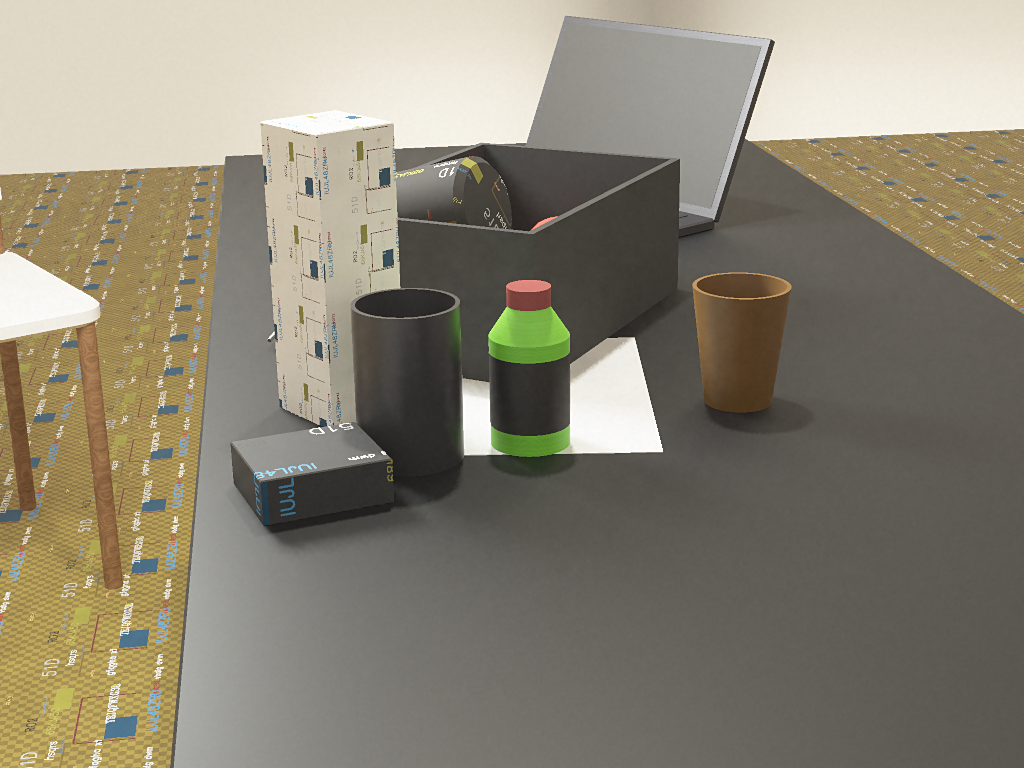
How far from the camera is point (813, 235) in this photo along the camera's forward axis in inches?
64.13

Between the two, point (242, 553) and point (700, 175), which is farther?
point (700, 175)

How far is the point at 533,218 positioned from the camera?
1.487 meters

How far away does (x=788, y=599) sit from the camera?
869 millimetres

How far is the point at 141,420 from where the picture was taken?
3182mm

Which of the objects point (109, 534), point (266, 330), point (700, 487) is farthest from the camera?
point (109, 534)

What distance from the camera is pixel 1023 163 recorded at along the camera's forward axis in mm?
5409

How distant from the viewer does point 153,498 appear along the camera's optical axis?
2.810 meters

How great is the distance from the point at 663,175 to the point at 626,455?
388mm

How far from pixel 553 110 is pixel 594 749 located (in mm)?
1226

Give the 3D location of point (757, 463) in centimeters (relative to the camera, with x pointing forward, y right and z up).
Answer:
(105.3, 16.3, -5.3)

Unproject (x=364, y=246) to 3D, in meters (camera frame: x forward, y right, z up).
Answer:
(1.096, -0.102, 0.095)

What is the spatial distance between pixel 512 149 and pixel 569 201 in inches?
2.87

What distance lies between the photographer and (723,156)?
165.9 cm

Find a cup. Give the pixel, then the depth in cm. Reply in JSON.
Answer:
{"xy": [740, 337], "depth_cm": 111.9}

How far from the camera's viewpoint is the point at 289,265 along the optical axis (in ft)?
3.645

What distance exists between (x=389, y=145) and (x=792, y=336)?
15.98 inches
